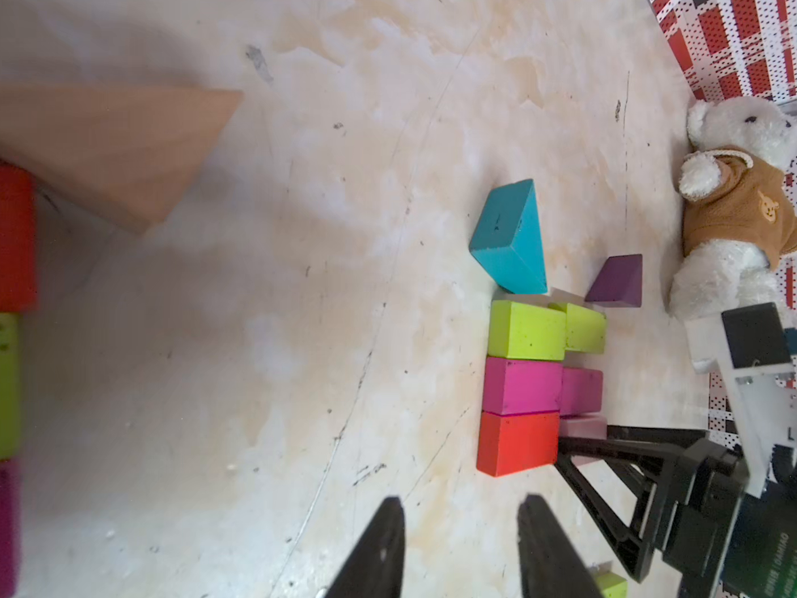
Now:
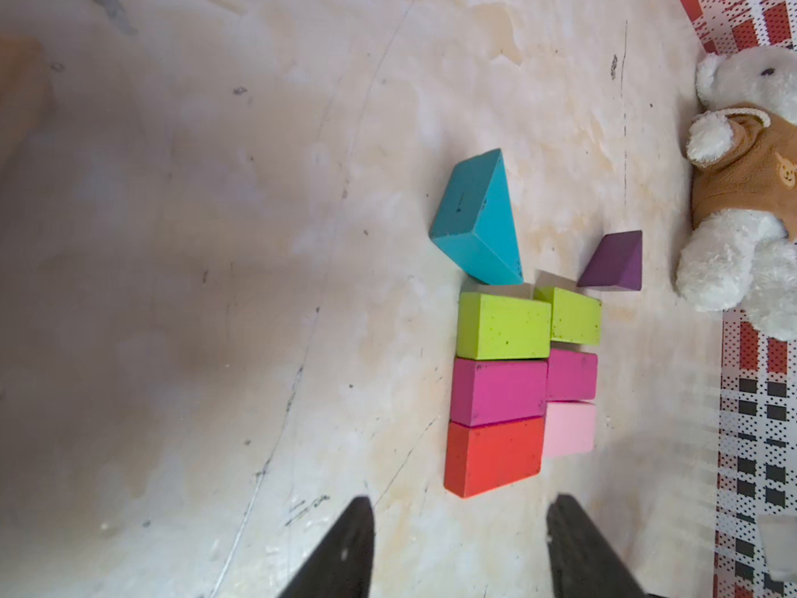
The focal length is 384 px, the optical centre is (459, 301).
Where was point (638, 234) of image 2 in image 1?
[638, 258]
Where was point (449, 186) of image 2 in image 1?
[486, 208]
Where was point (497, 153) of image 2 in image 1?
[530, 182]
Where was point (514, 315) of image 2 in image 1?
[537, 321]
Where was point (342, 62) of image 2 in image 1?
[410, 104]
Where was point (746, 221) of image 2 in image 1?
[732, 251]
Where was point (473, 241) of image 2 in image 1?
[510, 255]
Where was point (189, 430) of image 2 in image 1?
[289, 395]
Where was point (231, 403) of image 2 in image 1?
[319, 376]
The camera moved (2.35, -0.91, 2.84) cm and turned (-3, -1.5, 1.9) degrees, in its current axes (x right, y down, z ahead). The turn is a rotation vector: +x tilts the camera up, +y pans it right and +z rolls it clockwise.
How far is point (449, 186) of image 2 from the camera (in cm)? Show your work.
Same point in image 1: (486, 208)
Lens distortion: small
With the camera's turn undone = (486, 208) rotated by (3, 1.5, -1.9) degrees = (493, 185)
Parallax in x = 493 - 449 = 44 px
Pixels from centre = 493 - 459 = 34 px
Depth = (focal length · move right - pixels from centre · move ahead) / parallax = (384 · 2.35 - 34 · 2.84) / 44 = (902.4 - 96.56) / 44 = 805.84 / 44 = 18.3 cm
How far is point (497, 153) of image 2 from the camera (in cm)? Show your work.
Same point in image 1: (530, 182)
Lens distortion: small, but non-square pixels can throw off triangulation
Depth by eye ≈ 16.7 cm
